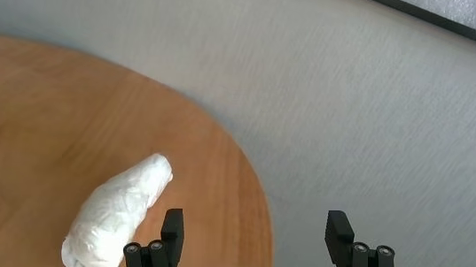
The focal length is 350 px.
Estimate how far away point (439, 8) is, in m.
0.428
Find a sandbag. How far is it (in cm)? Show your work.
Pixel: (117, 213)
Endpoints: (87, 198), (137, 227)
Apparent size = √((137 − 87)² + (227 − 198)²) = 58 px
Physical size ≈ 4.5 cm
Depth = focal length × physical size / apparent size = 350 × 4.5 / 58 = 27.2 cm
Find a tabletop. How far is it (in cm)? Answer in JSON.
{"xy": [27, 133], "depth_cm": 37.6}
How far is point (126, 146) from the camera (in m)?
0.415
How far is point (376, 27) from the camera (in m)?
0.472
